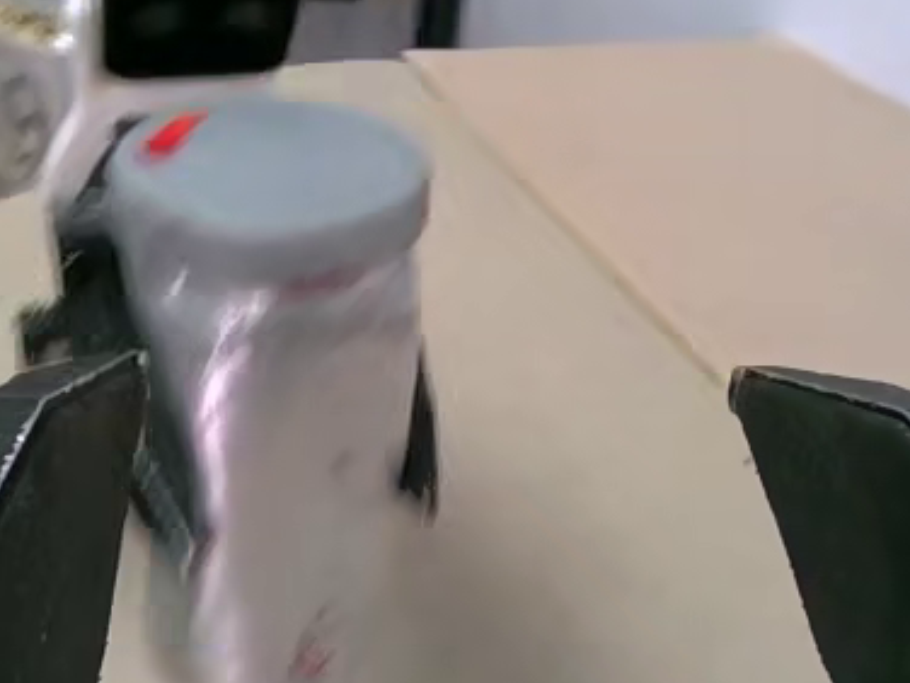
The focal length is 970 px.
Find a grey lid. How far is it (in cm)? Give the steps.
Pixel: (272, 187)
Opposite edges: (110, 188), (427, 188)
Apparent size = 427 − 110 = 317 px
Real size ≈ 4.8 cm
Depth = focal length × real size / apparent size = 970 × 4.8 / 317 = 14.7 cm
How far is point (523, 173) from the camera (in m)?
0.62
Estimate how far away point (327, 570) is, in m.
0.15
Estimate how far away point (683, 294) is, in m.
0.52
